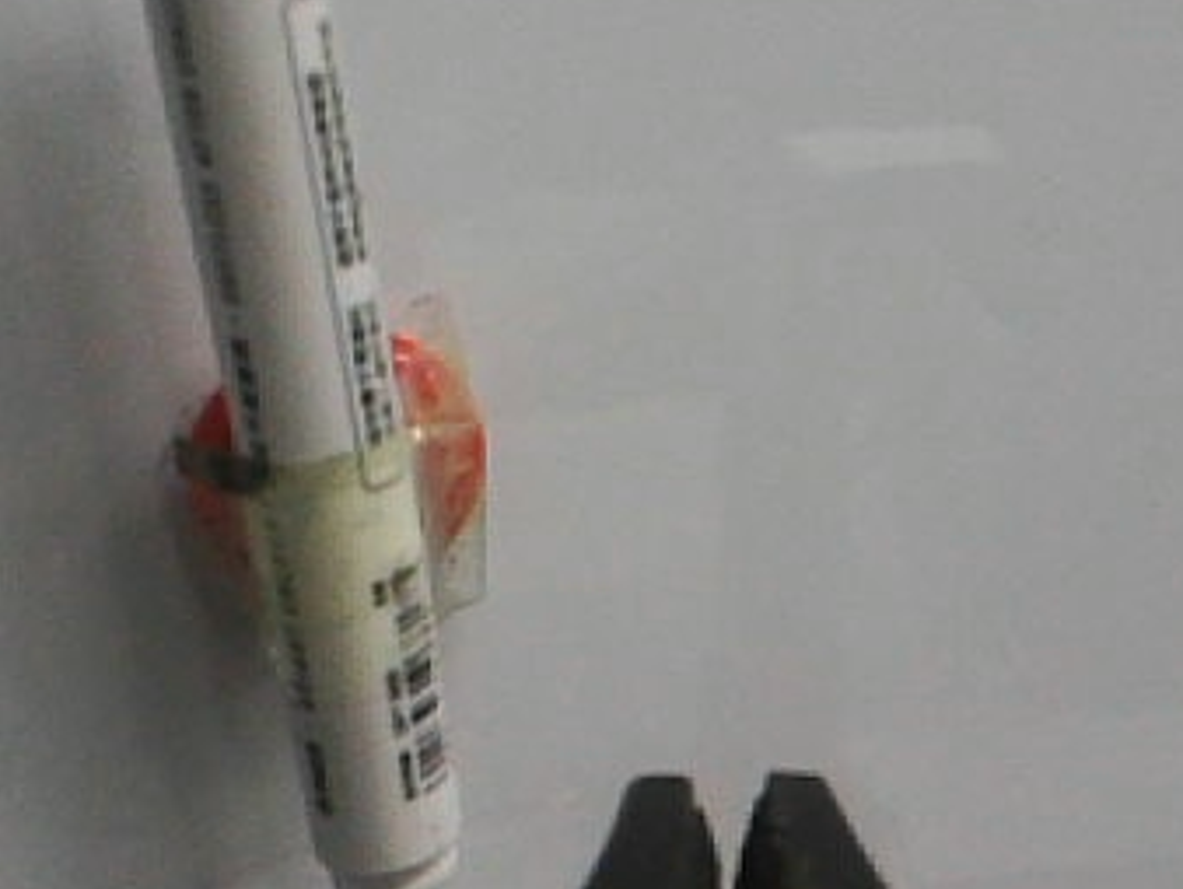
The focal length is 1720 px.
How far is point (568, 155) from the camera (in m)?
0.19
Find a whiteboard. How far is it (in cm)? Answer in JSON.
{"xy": [1181, 166], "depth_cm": 22.4}
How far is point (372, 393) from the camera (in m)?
0.15
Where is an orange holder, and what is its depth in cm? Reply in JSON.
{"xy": [428, 428], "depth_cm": 16.8}
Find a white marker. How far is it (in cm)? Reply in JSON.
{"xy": [288, 341], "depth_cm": 14.9}
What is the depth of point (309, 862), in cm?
19.8
